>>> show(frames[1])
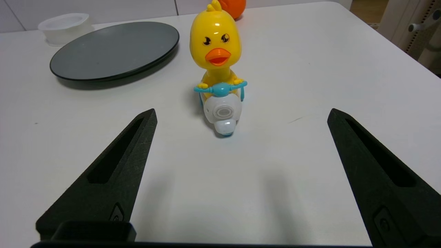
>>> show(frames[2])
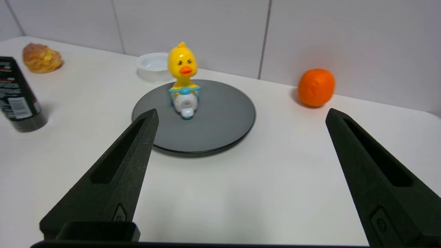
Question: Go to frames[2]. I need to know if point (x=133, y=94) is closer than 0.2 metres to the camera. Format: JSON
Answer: {"estimate": false}

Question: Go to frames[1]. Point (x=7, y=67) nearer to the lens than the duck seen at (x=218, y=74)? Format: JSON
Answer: {"estimate": false}

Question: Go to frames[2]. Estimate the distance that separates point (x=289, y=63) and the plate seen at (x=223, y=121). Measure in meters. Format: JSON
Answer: {"estimate_m": 0.235}

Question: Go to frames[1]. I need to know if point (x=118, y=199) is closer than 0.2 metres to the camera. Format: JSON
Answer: {"estimate": true}

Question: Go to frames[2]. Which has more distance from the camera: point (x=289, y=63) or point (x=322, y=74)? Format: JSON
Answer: {"estimate": "point (x=289, y=63)"}

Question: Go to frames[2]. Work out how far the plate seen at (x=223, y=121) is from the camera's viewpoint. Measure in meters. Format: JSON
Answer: {"estimate_m": 0.428}

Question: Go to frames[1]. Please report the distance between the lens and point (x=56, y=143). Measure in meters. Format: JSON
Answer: {"estimate_m": 0.254}

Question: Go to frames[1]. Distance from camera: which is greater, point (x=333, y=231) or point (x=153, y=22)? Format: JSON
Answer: {"estimate": "point (x=153, y=22)"}

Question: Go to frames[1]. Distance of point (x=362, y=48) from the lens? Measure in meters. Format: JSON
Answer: {"estimate_m": 0.376}

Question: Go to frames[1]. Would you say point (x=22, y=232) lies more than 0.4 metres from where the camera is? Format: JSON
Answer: {"estimate": false}

